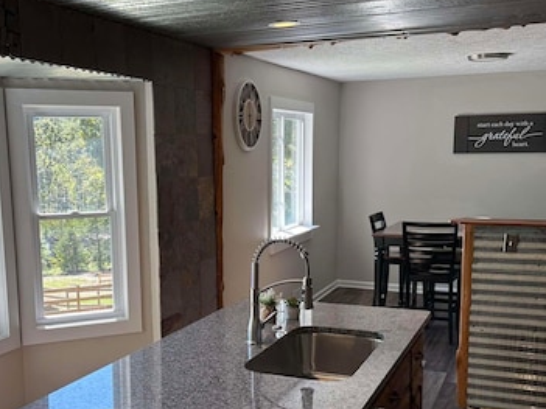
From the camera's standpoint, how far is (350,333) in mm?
2746

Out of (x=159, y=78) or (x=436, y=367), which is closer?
(x=159, y=78)

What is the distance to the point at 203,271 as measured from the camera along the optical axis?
442 cm

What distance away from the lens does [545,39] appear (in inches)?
195

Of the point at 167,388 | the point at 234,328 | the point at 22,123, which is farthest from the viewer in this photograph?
the point at 22,123

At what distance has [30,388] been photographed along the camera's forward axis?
3860 millimetres

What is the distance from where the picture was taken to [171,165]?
4.05 m

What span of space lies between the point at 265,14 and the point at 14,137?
1533 mm

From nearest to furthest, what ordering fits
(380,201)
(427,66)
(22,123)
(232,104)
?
(22,123) < (232,104) < (427,66) < (380,201)

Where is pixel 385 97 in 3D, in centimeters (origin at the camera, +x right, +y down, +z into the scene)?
(119, -114, 760)

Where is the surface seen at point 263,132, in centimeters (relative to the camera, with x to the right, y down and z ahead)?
(-8, -57, 554)

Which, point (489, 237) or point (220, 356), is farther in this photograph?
point (489, 237)

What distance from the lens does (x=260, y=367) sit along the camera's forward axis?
95.1 inches

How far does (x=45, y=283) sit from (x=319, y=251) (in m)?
3.86

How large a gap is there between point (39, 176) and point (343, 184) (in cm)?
453

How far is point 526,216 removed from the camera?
7207mm

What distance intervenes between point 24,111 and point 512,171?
517 centimetres

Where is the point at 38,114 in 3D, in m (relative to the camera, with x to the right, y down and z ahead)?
(-1.34, -0.52, 3.81)

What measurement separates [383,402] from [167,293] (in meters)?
2.06

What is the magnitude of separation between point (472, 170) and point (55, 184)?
15.8ft

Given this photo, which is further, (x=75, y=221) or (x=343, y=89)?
(x=343, y=89)

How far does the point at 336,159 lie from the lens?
7.75 meters

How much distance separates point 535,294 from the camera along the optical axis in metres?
4.02
